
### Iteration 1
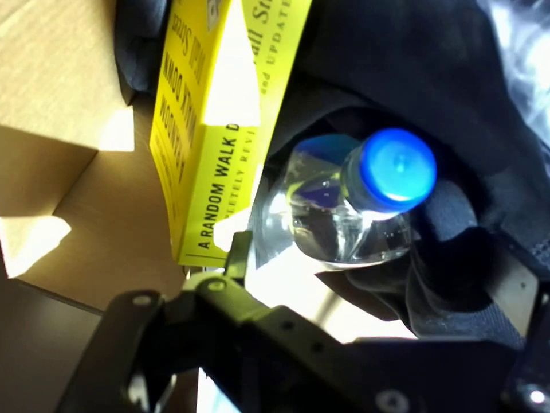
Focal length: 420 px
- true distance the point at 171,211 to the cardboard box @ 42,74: 8.7 centimeters
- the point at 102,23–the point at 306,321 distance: 22.5 centimeters

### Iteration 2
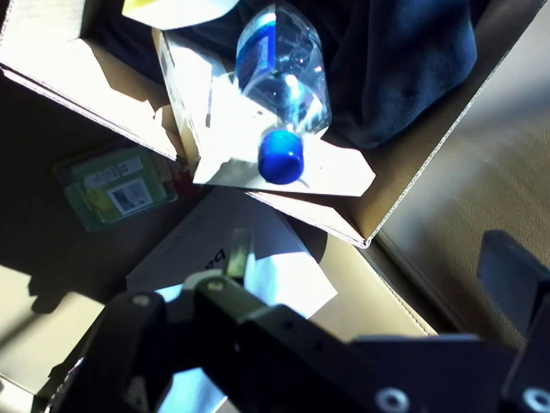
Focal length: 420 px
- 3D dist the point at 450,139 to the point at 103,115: 28.4 centimeters
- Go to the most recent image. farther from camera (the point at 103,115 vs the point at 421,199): The point at 421,199
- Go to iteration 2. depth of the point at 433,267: 34.4 centimeters
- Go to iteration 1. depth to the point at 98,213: 32.7 centimeters
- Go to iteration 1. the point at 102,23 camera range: 24.4 centimeters
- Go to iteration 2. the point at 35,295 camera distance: 61.8 centimeters
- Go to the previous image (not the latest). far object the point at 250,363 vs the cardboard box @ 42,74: The cardboard box @ 42,74
